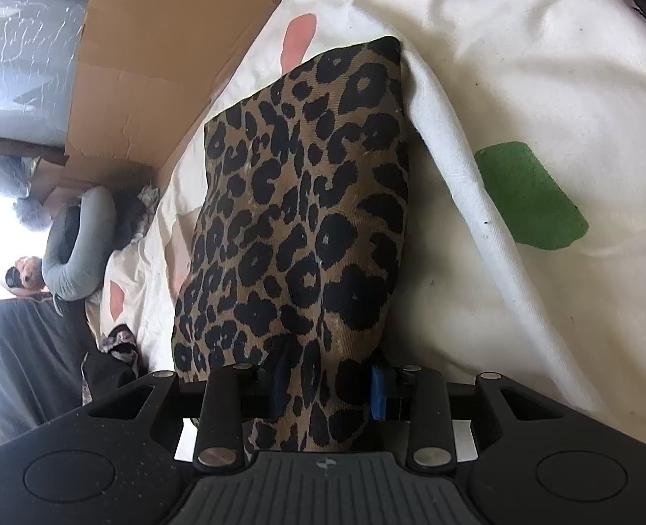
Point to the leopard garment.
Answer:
[303,207]

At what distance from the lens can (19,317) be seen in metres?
0.668

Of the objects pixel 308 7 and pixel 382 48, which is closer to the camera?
pixel 382 48

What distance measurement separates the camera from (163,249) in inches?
18.88

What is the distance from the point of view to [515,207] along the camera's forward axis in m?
0.116

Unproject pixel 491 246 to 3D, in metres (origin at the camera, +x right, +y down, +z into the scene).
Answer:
(0.052, -0.005, 0.104)

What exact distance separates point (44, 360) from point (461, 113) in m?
0.947

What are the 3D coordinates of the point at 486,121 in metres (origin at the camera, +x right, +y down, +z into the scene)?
(0.064, -0.055, 0.125)

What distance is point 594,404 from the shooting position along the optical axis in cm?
7.7

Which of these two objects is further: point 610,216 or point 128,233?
point 128,233

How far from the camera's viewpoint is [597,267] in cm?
9.1

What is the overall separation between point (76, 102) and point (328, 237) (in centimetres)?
57.7

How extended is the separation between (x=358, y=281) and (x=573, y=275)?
2.83 inches

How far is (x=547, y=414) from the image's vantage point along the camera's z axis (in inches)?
2.55

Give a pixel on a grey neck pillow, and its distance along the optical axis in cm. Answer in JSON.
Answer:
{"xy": [77, 246], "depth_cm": 64.2}

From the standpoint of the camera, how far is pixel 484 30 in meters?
0.122

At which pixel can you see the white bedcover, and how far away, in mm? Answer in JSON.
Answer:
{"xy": [553, 55], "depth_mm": 98}

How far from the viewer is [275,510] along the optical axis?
0.143ft

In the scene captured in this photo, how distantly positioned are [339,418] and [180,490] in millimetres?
76
